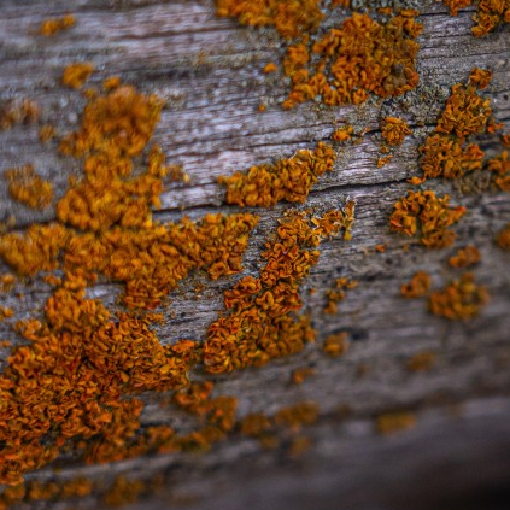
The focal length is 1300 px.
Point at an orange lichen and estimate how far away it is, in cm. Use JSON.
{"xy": [271, 297], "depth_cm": 13.7}
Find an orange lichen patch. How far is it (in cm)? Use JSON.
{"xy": [345, 42], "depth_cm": 13.1}
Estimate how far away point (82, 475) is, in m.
0.144
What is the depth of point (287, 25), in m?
0.130
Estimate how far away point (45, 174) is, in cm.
12.7
